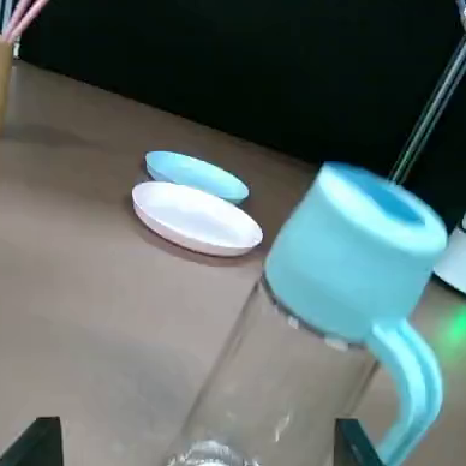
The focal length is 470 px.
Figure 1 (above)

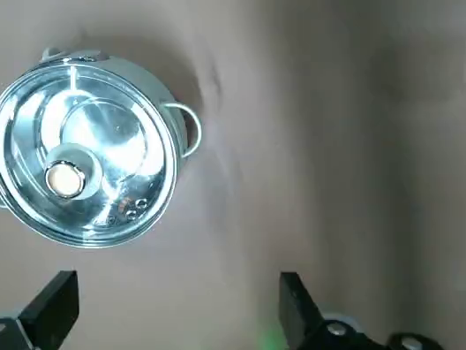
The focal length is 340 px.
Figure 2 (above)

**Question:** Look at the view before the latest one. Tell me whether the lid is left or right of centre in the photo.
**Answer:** Right

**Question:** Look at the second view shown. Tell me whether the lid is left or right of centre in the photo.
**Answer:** Left

